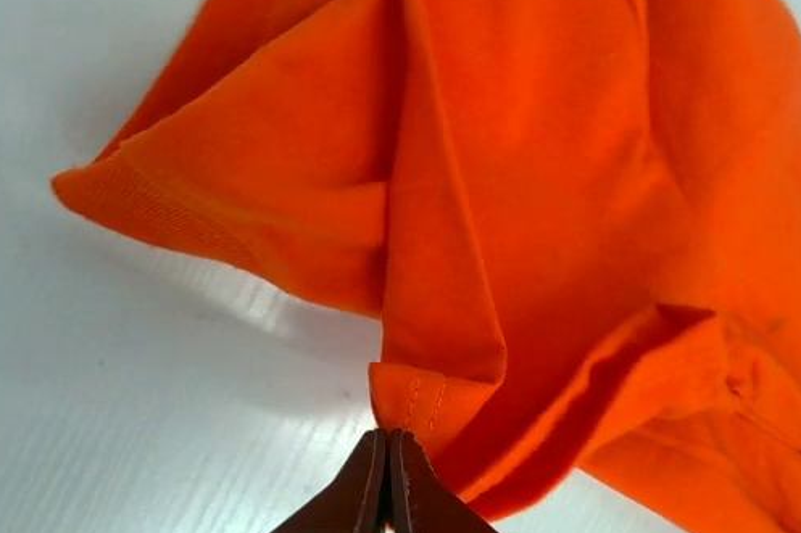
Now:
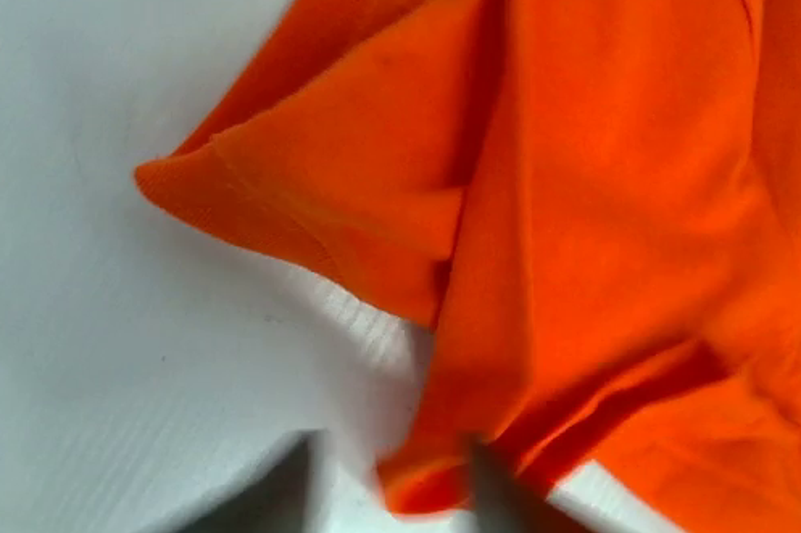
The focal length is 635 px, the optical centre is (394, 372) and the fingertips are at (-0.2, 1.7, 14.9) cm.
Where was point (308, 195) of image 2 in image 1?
[220, 194]
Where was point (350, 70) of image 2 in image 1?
[250, 73]
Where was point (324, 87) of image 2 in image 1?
[225, 91]
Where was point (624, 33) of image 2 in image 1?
[518, 24]
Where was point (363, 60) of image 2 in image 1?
[262, 63]
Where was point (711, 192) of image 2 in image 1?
[617, 173]
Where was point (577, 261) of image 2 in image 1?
[507, 245]
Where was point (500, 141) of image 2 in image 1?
[417, 133]
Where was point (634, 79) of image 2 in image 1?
[532, 67]
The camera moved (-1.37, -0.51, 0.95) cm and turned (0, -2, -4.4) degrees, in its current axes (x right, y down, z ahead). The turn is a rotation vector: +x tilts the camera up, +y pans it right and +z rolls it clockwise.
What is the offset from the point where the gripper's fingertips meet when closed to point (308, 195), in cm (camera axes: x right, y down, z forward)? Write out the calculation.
Same point in image 1: (220, 194)
Lens distortion: small
Without the rotation = (220, 194) rotated by (0, 2, 4.4) degrees = (258, 184)
Shift in x = 258 - 308 = -50 px
Pixels from centre = 258 - 394 = -136 px
Depth = (focal length * move right - pixels from centre * move ahead) / shift = (635 * (-1.37) - (-136) * 0.95) / (-50) = (-869.95 - (-129.2)) / (-50) = -740.75 / (-50) = 14.8 cm
Right of the camera = (x - centre x) * depth / focal length = (308 - 394) * 14.8 / 635 = -2.0 cm
Down from the camera = (y - centre y) * depth / focal length = (195 - 372) * 14.8 / 635 = -4.1 cm
From the fingertips = (right, down, depth) - fingertips = (-2.0, -4.1, 14.8) - (-0.2, 1.7, 14.9) = (-1.8, -5.8, -0.1) cm
Between the fingers? no
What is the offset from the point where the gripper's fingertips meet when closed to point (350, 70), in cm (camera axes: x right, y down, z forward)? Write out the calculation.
Same point in image 1: (250, 73)
Lens distortion: small
Without the rotation = (250, 73) rotated by (0, 2, 4.4) degrees = (296, 66)
Shift in x = 296 - 350 = -54 px
Pixels from centre = 296 - 394 = -98 px
Depth = (focal length * move right - pixels from centre * move ahead) / shift = (635 * (-1.37) - (-98) * 0.95) / (-54) = (-869.95 - (-93.1)) / (-54) = -776.85 / (-54) = 14.4 cm
Right of the camera = (x - centre x) * depth / focal length = (350 - 394) * 14.4 / 635 = -1.0 cm
Down from the camera = (y - centre y) * depth / focal length = (70 - 372) * 14.4 / 635 = -6.8 cm
From the fingertips = (right, down, depth) - fingertips = (-1.0, -6.8, 14.4) - (-0.2, 1.7, 14.9) = (-0.8, -8.5, -0.5) cm
Between the fingers? no
